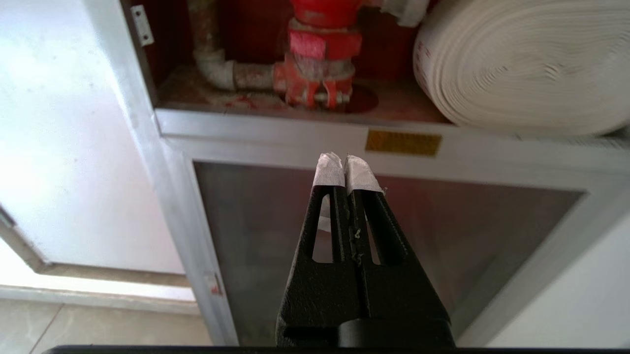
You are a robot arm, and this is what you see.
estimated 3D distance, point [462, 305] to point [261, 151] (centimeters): 55.5
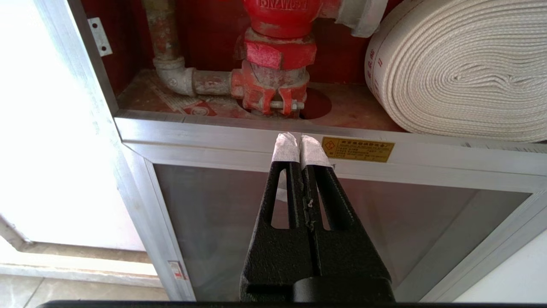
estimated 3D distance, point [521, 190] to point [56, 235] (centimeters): 129.6
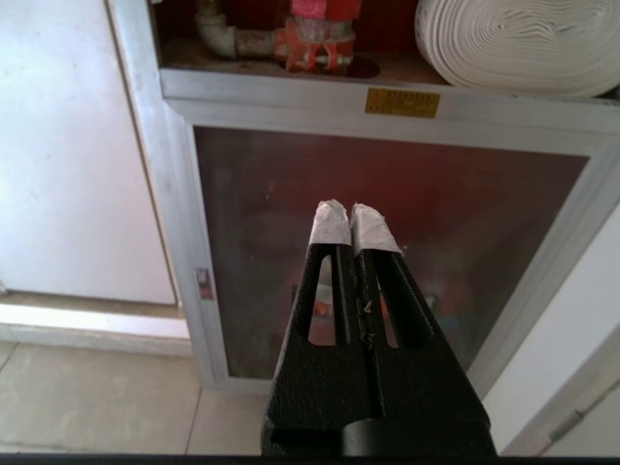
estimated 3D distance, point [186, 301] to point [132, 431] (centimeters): 56.4
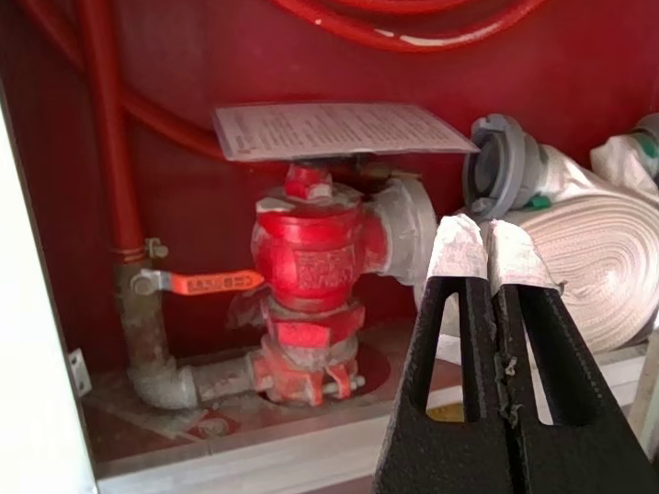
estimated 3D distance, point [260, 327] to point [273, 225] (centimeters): 21.0
